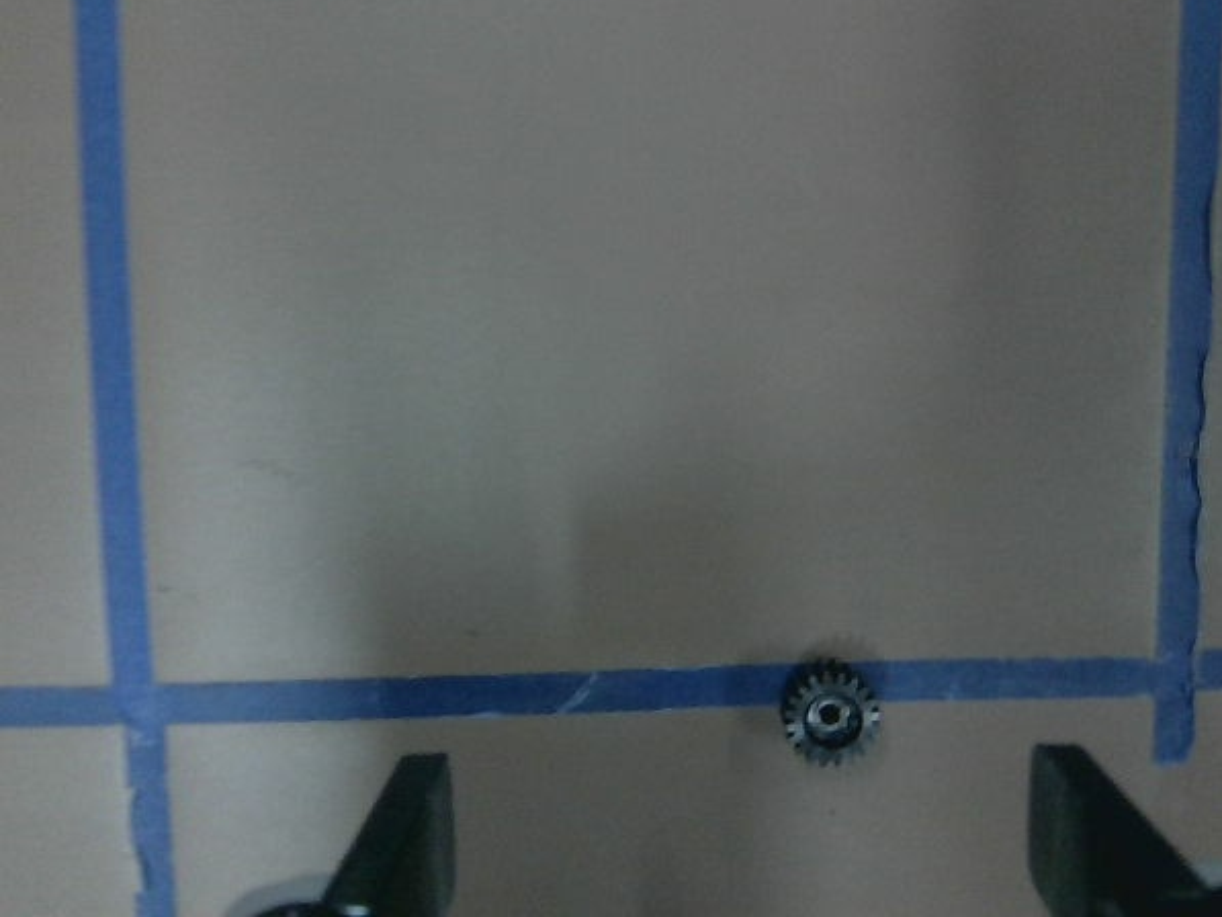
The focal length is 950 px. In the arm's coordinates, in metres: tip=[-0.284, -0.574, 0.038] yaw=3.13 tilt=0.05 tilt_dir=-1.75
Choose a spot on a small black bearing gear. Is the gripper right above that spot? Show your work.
Small black bearing gear: pixel (830, 713)
Where the gripper would land: (714, 660)
Error right in the image ~ 0.026 m
Error up in the image ~ -0.013 m
Image right, in the arm's axes = (cos(yaw), sin(yaw)) = (cos(3.13), sin(3.13)) = (-1.000, 0.012)
Image up, in the arm's axes = (-sin(yaw), cos(yaw)) = (-0.012, -1.000)
Move = error right * image right + error up * image up = 0.026 * (-1.000, 0.012) + (-0.013) * (-0.012, -1.000) = (-0.026, 0.013) m
Goal = tip + move = (-0.284, -0.574) + (-0.026, 0.013) = (-0.310, -0.561) m
Length of the move = sqrt((-0.026)**2 + 0.013**2) = 0.029 m
Lined up (within 0.02 m)? 0.029 >= 0.02, so no
